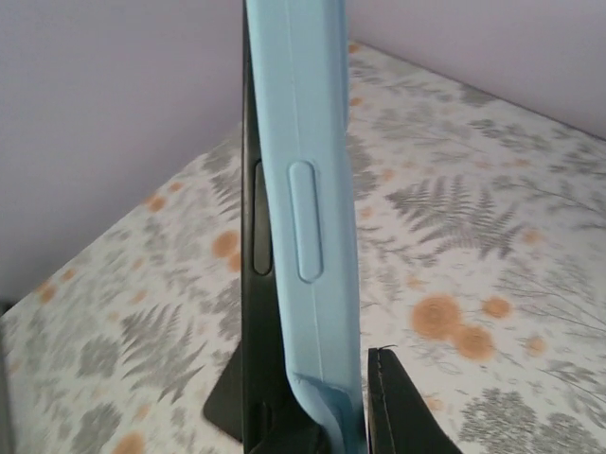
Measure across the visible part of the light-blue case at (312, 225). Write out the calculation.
Physical size ~ 1.2 cm
Edges: (272, 230), (355, 221)
Size in the image = sqrt((355 - 272)**2 + (230 - 221)**2) = 83 px
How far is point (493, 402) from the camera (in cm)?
32.6
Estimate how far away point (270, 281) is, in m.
0.064
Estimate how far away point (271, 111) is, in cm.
5.5
